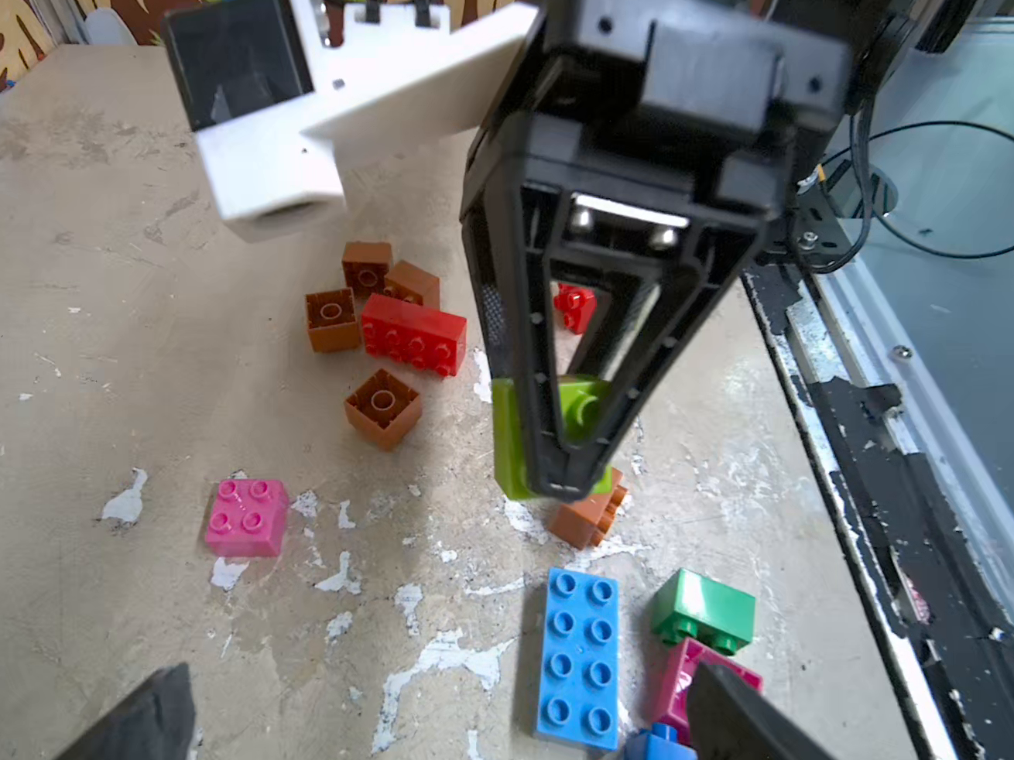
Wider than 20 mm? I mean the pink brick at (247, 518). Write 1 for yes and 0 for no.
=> 1
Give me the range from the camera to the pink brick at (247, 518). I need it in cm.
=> Its depth is about 25.2 cm.
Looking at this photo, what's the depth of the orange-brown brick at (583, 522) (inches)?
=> Somewhere near 9.7 in.
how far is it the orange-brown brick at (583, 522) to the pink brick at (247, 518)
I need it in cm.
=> Approximately 16.1 cm.
